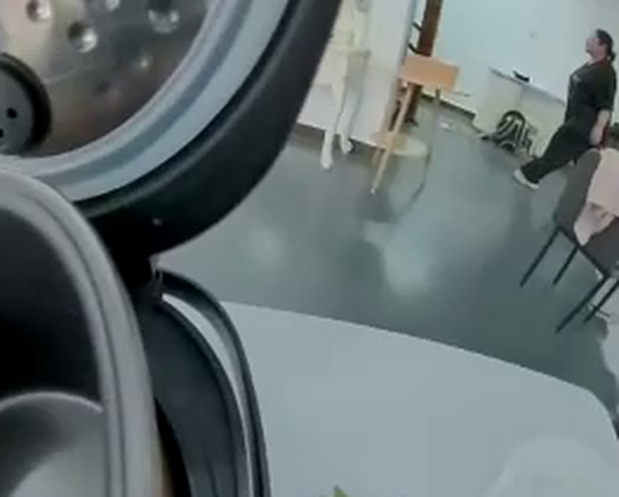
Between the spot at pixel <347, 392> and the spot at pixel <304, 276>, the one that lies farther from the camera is the spot at pixel <304, 276>.
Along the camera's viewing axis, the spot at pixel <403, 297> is 5.8ft out.
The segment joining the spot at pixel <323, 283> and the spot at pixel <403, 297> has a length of 1.3ft.
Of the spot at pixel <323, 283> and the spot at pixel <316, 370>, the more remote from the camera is the spot at pixel <323, 283>.
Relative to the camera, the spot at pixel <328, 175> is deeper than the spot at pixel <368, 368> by 7.1ft.
